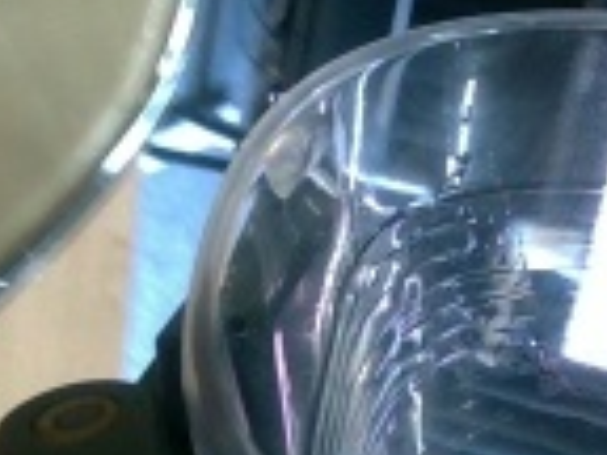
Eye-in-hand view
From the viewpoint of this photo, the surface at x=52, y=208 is 12.8 centimetres away.
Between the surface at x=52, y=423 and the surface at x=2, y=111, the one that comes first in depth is the surface at x=52, y=423.
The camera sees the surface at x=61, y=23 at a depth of 13.5 centimetres.
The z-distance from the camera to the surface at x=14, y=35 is 13.3 centimetres.
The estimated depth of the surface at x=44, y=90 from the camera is 13.3 centimetres.
